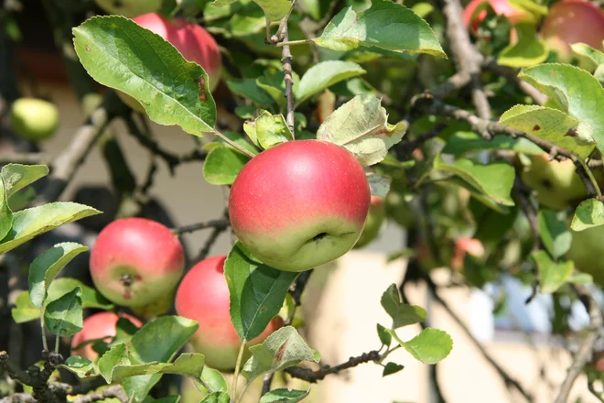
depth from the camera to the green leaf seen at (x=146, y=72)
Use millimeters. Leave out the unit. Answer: 568
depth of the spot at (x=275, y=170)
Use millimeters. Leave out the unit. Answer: 527
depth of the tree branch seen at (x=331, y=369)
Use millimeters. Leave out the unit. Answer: 616
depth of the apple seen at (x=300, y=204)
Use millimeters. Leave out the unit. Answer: 525
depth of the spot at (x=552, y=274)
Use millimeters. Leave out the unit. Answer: 690
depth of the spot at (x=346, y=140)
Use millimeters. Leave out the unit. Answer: 564
